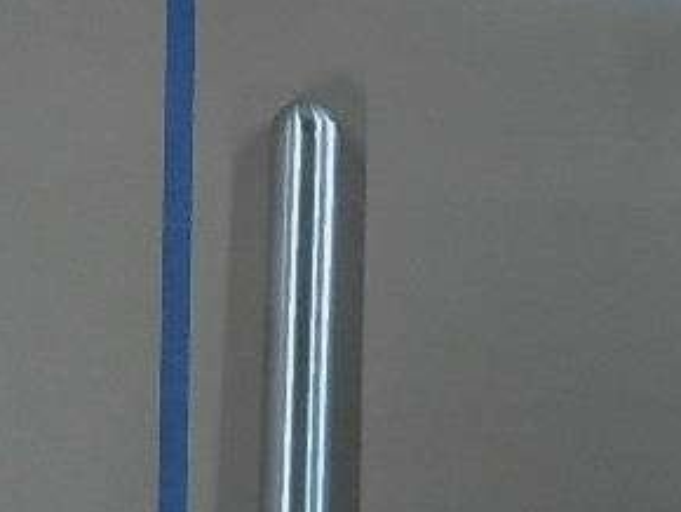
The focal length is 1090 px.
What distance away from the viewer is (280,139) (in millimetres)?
373

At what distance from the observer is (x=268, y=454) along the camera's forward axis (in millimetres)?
375

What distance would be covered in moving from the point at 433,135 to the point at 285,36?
2.49 inches

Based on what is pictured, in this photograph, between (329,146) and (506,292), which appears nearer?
(329,146)

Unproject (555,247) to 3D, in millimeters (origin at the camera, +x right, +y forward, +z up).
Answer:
(78, 400, 3)

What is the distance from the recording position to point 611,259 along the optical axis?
15.85 inches

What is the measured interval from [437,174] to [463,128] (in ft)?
0.064

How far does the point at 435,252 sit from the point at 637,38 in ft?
0.358

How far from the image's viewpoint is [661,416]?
407 millimetres

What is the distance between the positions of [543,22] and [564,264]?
0.290ft

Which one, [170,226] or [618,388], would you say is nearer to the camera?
[170,226]

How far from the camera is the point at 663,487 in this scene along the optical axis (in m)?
0.408

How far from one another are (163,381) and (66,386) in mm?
33

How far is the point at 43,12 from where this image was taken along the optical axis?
0.371 metres

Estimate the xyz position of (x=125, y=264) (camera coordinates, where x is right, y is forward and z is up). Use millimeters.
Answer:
(-74, 378, -3)

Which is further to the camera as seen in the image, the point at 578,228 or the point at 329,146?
the point at 578,228

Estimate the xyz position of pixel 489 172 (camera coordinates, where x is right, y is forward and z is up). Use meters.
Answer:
(0.054, 0.395, 0.030)

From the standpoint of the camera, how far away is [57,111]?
14.69 inches

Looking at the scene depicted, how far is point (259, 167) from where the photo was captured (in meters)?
0.383

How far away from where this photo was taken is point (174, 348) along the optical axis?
0.382 metres

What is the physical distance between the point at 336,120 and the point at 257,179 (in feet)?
0.116
